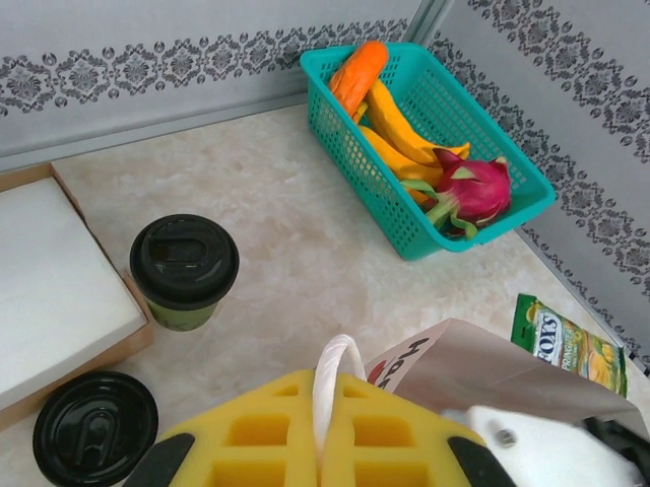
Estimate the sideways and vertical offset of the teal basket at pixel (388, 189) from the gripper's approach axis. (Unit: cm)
Move the gripper 8.2cm right and 8.0cm down.

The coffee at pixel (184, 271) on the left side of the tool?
Yep

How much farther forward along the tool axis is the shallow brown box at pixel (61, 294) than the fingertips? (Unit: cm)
That'd be 23.2cm.

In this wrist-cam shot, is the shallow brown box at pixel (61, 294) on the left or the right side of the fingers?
From what I can see, left.

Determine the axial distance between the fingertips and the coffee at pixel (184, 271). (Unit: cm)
Around 20.9cm forward.

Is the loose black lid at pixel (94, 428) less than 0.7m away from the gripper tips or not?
Yep

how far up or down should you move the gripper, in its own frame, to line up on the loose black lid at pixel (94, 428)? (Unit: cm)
You'd move 20.9cm down.

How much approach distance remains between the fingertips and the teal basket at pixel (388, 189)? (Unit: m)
Around 0.404m forward.

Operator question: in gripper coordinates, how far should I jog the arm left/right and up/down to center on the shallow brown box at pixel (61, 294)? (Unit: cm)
You'd move 23.5cm left and 12.4cm down.

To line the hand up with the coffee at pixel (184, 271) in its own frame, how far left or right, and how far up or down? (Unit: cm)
It's 11.0cm left and 8.6cm down.

